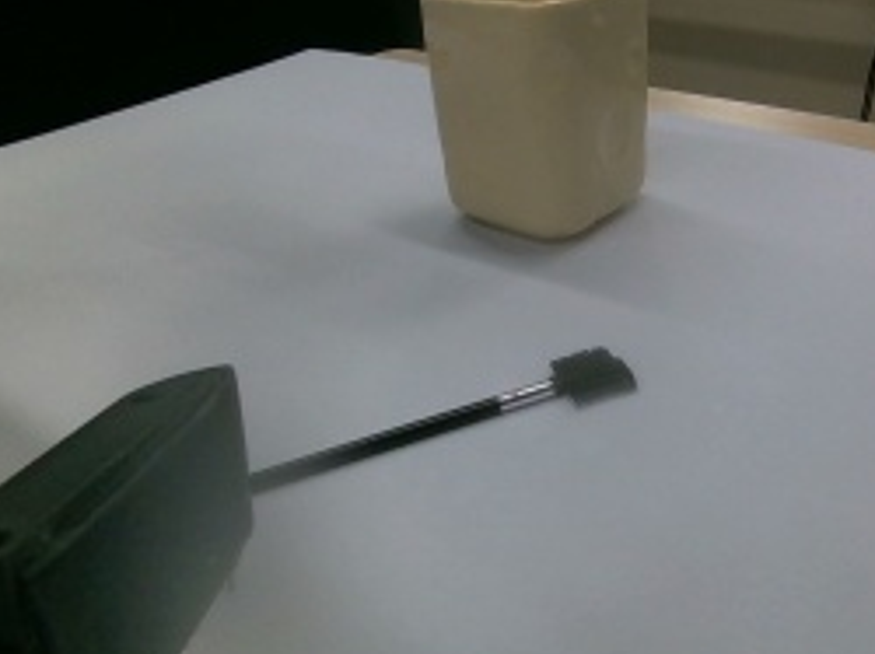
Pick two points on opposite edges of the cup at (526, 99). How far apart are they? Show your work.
True size ≈ 9.8 cm
Endpoints: (435, 99), (645, 99)
Size in the image = 645 - 435 = 210 px
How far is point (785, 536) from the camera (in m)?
0.215
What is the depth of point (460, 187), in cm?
37.7
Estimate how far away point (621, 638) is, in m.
0.193
